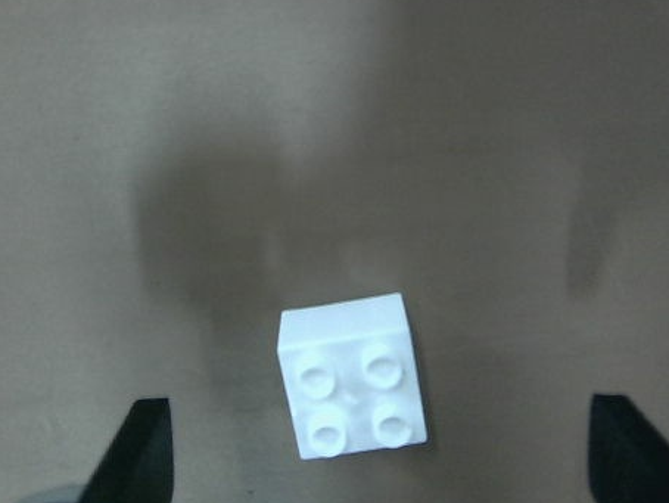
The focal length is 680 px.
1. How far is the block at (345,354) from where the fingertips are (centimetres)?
1.4 centimetres
